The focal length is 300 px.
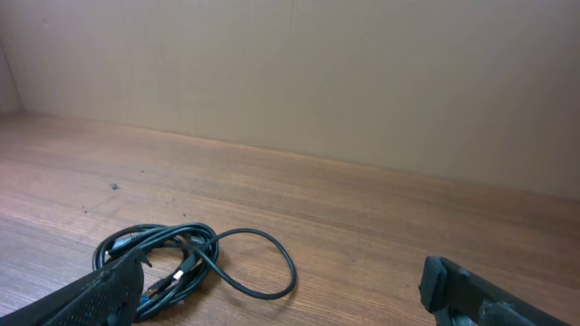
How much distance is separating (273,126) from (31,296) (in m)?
0.479

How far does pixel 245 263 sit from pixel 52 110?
2.796ft

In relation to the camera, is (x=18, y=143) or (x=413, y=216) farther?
(x=18, y=143)

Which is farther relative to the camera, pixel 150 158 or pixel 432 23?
pixel 150 158

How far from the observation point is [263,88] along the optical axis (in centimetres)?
62.9

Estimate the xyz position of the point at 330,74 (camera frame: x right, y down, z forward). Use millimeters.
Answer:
(85, -172, 577)

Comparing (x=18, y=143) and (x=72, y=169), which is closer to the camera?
(x=72, y=169)

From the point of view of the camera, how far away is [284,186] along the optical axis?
0.525 metres

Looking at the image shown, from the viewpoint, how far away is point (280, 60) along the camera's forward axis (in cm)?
59.5

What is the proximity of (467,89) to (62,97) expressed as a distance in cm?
99.6

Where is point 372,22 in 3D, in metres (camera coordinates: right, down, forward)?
(0.151, -0.249, 0.520)

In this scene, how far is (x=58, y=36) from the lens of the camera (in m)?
0.741

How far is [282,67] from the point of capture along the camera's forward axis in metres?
0.600

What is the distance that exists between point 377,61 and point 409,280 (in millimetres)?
383

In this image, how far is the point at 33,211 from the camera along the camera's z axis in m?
0.421

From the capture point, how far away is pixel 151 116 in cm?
74.8

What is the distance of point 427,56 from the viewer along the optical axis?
514 millimetres
